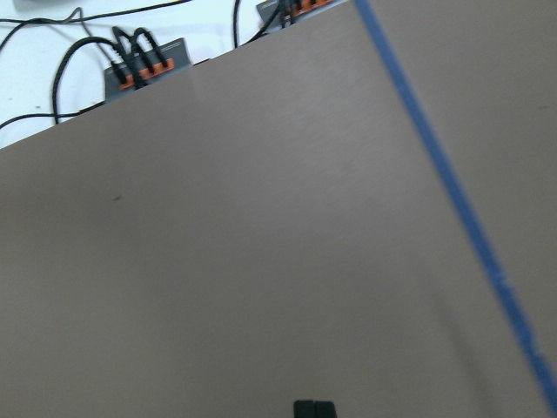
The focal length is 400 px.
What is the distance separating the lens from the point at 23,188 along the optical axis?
0.305 m

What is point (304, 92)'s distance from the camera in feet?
0.960

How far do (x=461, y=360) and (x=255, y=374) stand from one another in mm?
121

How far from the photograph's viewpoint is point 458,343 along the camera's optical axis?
0.234 meters

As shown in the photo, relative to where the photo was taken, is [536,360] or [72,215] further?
[72,215]

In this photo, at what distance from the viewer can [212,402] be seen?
0.799 ft

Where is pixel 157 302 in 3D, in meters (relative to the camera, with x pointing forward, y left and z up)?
(0.266, 0.080, -0.063)

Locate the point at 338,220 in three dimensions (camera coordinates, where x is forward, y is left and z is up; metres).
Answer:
(0.264, -0.038, -0.009)

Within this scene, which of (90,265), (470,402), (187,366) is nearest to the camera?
(470,402)

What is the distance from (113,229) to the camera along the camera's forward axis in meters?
0.285

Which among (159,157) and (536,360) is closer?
(536,360)

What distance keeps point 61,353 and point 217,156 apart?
0.168 meters

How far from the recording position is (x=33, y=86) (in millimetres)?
461

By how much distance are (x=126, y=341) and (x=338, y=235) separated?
15.4 cm

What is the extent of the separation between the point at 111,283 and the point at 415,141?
227 mm

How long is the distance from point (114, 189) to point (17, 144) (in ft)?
0.315

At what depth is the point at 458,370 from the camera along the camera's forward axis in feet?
0.755

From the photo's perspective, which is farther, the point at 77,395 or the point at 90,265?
the point at 90,265

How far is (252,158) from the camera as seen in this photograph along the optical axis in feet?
0.934

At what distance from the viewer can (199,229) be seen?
0.905ft

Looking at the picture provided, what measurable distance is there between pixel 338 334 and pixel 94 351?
0.520 ft

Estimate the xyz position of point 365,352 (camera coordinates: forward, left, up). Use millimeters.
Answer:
(240, -51, -86)

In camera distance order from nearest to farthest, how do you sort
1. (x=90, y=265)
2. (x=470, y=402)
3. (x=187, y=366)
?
(x=470, y=402) < (x=187, y=366) < (x=90, y=265)
